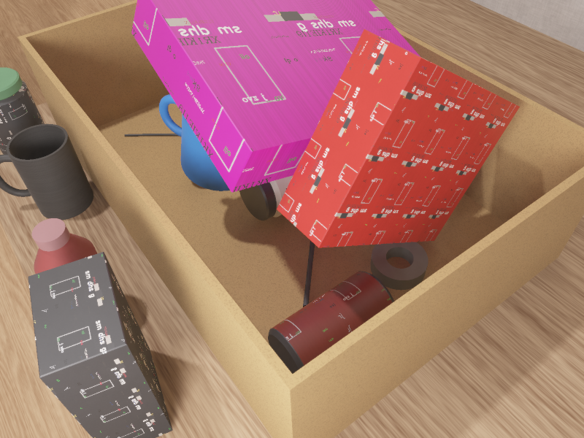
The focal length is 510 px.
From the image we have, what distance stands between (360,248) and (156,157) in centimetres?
33.6

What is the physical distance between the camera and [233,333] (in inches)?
16.05

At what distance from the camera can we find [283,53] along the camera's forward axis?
1.633ft

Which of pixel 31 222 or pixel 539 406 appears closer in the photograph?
pixel 539 406

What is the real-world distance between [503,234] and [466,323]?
14.5cm

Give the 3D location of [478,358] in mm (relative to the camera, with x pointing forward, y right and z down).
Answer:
(533, 195, 146)

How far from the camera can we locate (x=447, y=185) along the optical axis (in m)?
0.51

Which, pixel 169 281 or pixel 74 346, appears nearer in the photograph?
pixel 74 346

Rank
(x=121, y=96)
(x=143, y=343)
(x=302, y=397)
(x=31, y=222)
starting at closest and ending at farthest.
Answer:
(x=302, y=397), (x=143, y=343), (x=31, y=222), (x=121, y=96)

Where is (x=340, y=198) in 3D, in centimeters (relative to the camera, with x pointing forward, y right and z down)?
(40.3, 3.8, -1.6)

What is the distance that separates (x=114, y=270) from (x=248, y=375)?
10.50 inches

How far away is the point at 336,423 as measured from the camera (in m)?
0.46

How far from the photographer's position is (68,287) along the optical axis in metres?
0.40

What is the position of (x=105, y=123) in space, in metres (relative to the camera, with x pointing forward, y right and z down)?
(0.813, -0.297, -0.153)

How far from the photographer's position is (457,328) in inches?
20.61

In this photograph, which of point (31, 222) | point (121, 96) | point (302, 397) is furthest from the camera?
point (121, 96)

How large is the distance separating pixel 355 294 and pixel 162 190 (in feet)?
1.10

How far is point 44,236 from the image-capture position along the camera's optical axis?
472mm

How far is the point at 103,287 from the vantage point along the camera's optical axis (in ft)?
1.31

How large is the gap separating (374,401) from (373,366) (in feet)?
0.30

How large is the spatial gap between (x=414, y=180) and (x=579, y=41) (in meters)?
0.69

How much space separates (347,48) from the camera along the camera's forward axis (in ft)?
1.80
